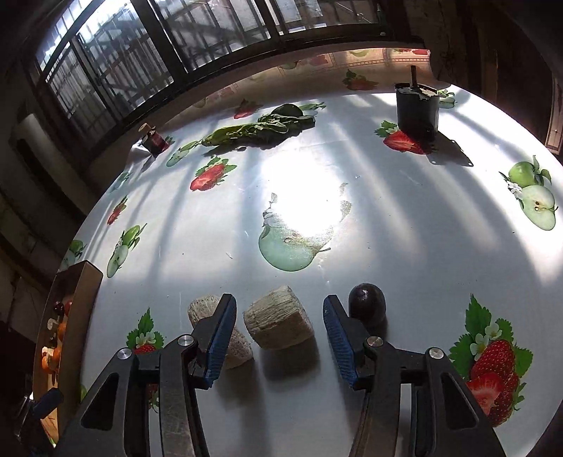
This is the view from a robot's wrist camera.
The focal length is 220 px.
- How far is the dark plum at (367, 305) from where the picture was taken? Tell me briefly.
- Close to 102 mm.
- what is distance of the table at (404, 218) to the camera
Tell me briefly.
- Depth: 147 mm.
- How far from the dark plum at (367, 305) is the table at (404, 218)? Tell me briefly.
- Around 86 mm, point to point.
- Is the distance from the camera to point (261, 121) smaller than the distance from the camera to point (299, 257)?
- No
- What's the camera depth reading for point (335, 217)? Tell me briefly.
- That's 170 mm.
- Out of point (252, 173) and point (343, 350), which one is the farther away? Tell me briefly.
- Point (252, 173), I'd say.
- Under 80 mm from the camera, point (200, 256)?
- No
